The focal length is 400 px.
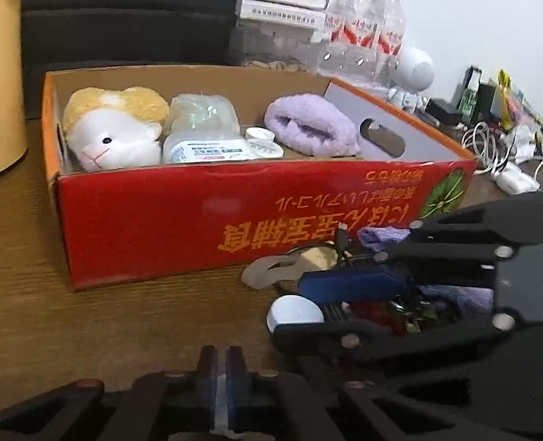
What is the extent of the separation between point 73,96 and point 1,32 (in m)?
0.09

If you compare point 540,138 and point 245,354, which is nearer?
point 245,354

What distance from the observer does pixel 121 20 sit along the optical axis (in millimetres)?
372

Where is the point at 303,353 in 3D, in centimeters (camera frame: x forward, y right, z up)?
(17.5, 1.5, -6.0)

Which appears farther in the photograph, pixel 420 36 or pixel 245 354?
pixel 420 36

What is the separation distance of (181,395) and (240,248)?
143 mm

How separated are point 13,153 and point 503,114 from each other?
88.9 centimetres

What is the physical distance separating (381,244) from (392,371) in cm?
9.7

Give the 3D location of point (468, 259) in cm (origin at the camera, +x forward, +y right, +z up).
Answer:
(16.0, 8.6, -1.5)

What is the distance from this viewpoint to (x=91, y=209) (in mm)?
171

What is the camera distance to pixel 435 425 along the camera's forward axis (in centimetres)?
7.3

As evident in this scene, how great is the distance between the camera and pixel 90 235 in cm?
17.9

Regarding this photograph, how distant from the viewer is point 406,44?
65.1 cm

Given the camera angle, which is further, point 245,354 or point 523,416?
point 245,354

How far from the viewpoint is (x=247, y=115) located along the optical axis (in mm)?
429

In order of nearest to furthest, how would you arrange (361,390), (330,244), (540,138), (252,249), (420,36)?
(361,390) → (252,249) → (330,244) → (420,36) → (540,138)

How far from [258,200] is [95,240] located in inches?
3.49

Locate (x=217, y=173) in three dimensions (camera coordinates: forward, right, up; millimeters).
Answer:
(195, -26, 23)

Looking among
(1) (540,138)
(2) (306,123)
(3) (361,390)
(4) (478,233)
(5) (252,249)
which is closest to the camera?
(3) (361,390)

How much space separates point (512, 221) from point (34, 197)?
0.30 metres

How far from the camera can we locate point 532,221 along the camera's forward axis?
0.16 m

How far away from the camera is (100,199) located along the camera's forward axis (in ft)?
0.56

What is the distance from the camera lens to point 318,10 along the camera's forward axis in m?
0.41
